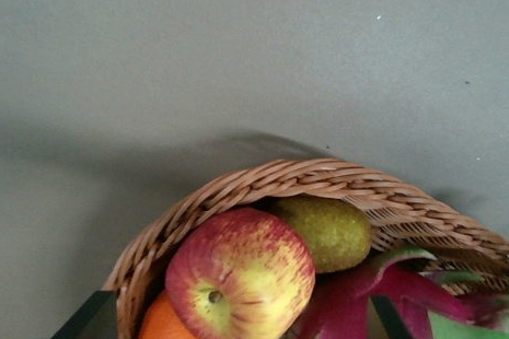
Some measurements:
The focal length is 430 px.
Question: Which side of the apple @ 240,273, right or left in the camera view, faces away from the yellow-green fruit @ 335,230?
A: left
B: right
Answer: A: left

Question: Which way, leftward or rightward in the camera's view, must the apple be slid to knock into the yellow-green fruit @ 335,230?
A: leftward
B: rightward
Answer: B: rightward

